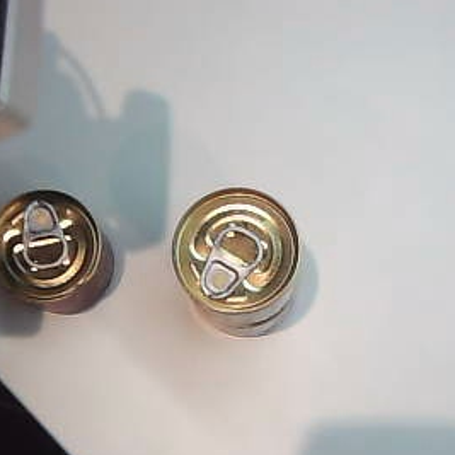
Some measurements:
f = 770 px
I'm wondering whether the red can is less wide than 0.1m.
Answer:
Yes
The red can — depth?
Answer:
Approximately 0.365m
